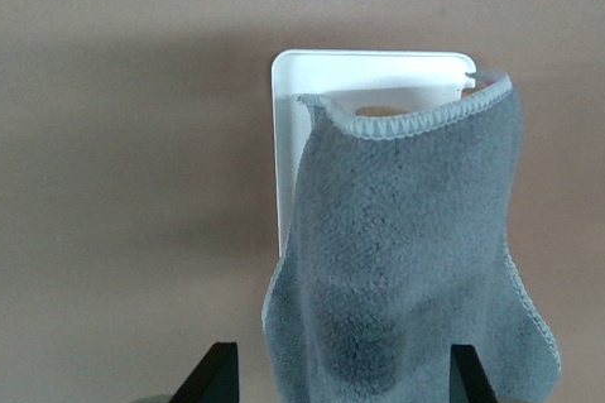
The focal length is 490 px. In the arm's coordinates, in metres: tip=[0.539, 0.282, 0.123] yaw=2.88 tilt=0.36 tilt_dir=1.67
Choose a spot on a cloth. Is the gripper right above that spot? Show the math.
Cloth: at (394, 273)
Spot straight below the gripper: (344, 363)
Error right in the image ≈ 0.016 m
Error up in the image ≈ 0.037 m
Image right, in the arm's axes = (cos(yaw), sin(yaw)) = (cos(2.88), sin(2.88)) = (-0.966, 0.259)
Image up, in the arm's axes = (-sin(yaw), cos(yaw)) = (-0.259, -0.966)
Move = error right × image right + error up × image up = 0.016 × (-0.966, 0.259) + 0.037 × (-0.259, -0.966) = (-0.025, -0.032) m
Goal = tip + move = (0.539, 0.282) + (-0.025, -0.032) = (0.514, 0.250) m
Distance to move = √((-0.025)² + (-0.032)²) = 0.041 m
Lined up (within 0.02 m)? 0.041 ≥ 0.02, so no
